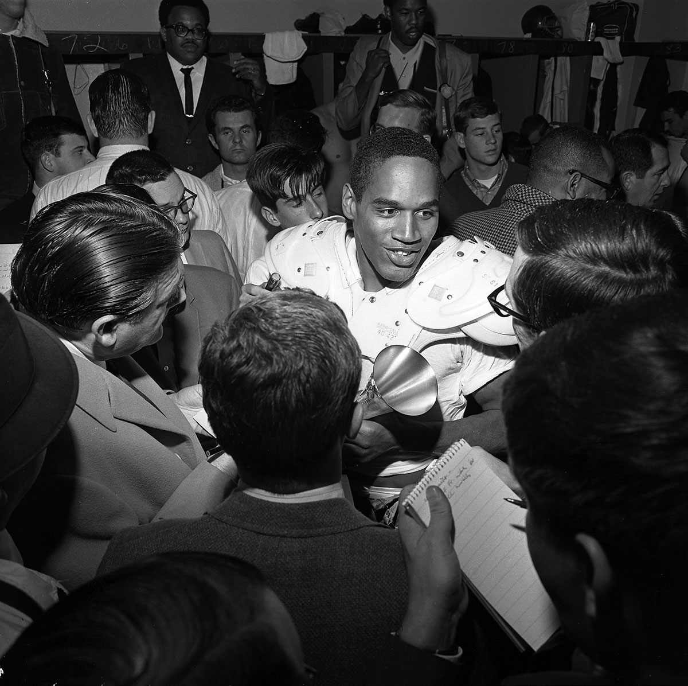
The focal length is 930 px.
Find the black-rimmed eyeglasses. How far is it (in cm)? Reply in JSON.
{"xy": [601, 183], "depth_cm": 219.4}
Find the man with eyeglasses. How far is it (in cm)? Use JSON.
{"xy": [199, 272], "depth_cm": 183.9}
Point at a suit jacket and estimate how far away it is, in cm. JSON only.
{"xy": [106, 472], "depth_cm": 132.9}
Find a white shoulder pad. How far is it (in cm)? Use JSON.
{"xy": [461, 291], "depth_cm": 152.6}
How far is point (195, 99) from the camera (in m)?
2.93
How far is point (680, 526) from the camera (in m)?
0.89
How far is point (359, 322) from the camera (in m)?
1.61
